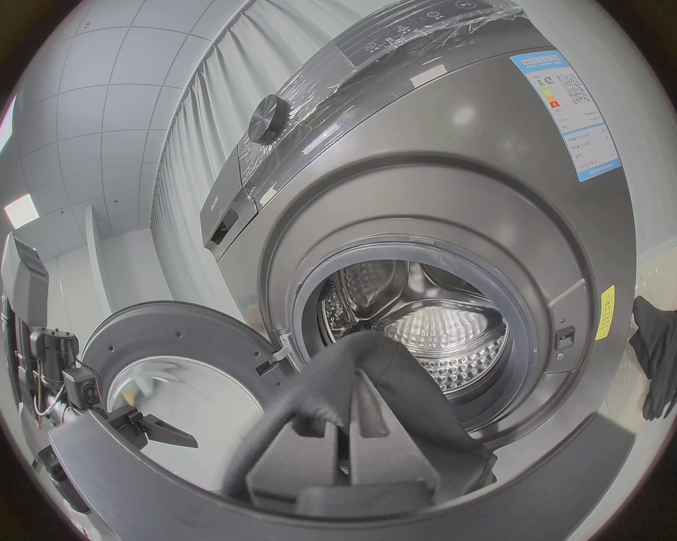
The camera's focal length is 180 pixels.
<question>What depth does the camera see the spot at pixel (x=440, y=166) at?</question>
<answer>Approx. 11.8 cm.</answer>
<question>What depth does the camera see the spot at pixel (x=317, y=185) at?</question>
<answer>Approx. 17.5 cm.</answer>
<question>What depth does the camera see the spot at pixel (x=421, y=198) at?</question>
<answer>Approx. 13.8 cm.</answer>
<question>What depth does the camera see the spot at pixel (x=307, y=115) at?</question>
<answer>Approx. 14.1 cm.</answer>
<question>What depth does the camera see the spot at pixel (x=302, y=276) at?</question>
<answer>Approx. 23.5 cm.</answer>
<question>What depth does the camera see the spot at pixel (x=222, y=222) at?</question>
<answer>Approx. 27.1 cm.</answer>
